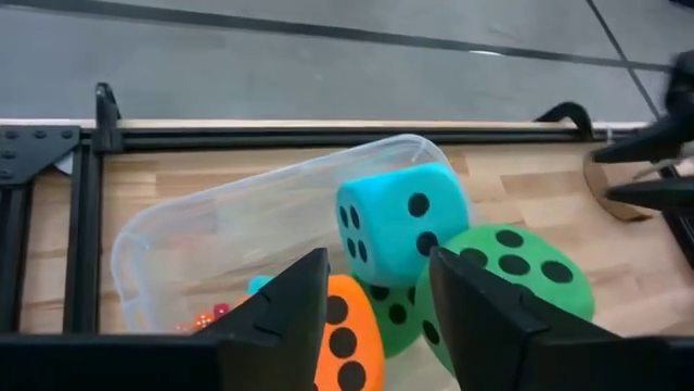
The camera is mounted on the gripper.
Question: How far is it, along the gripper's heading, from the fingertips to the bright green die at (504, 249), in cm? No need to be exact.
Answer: The forward offset of the bright green die at (504, 249) from the gripper's fingertips along the gripper's pointing direction is 10 cm.

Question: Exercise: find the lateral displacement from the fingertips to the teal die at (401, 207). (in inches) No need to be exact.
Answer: To line the gripper up with the teal die at (401, 207), it needs to move 1 in right.

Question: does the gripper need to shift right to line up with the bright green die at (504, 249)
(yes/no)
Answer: yes

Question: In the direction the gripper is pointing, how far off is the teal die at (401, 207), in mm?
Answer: In the gripper's forward direction, the gap from the tips to the teal die at (401, 207) measures 128 mm.

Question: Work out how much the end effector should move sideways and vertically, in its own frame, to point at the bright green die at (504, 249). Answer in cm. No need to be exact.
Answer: Aligning the claw with the bright green die at (504, 249) in the gripper frame takes 8 cm right and 5 cm down.

